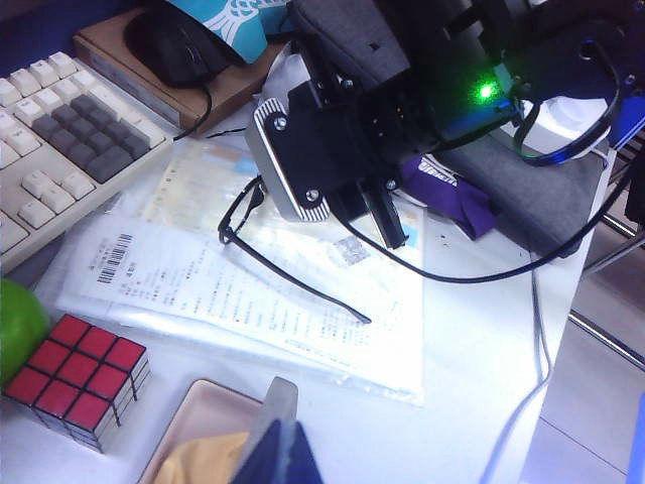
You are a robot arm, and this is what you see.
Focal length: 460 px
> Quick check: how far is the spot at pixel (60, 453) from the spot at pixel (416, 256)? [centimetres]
33.4cm
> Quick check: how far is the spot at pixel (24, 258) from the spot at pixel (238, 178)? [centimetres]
19.3cm
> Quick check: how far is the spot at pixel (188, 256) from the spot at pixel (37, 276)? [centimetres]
11.2cm
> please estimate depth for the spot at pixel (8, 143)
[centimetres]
36.7cm
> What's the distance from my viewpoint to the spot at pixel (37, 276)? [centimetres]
35.6cm
